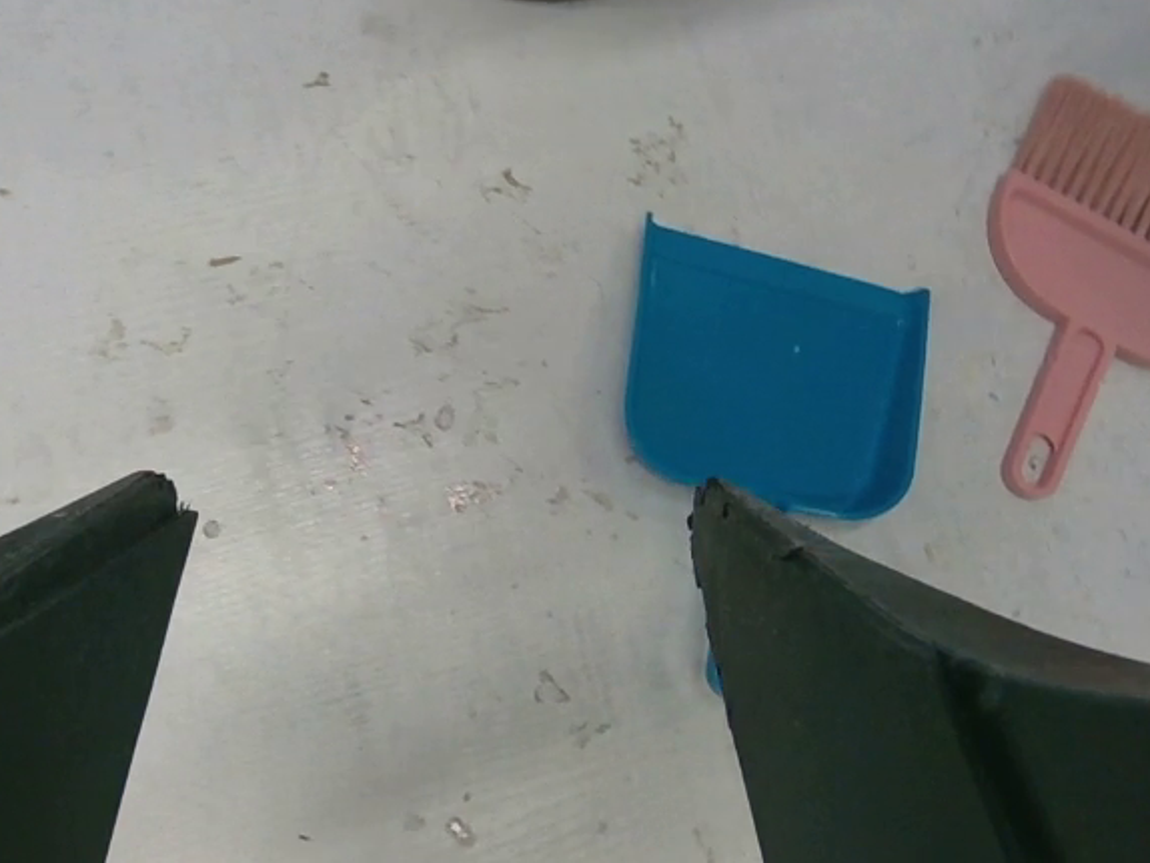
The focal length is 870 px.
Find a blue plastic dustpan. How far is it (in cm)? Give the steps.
Location: (776, 371)
Edge pixels: (634, 341), (919, 416)
Size in the image = √((919 - 634)² + (416 - 341)²) = 295 px
Actual size ≈ 12.2 cm
Distance from the camera = focal length × actual size / size in the image = 870 × 12.2 / 295 = 36.0 cm
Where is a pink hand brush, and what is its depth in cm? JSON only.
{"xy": [1136, 227], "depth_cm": 38.8}
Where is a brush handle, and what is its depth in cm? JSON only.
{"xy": [1076, 353], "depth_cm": 37.3}
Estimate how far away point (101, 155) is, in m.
0.368
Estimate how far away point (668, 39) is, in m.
0.398
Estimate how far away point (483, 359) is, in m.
0.357
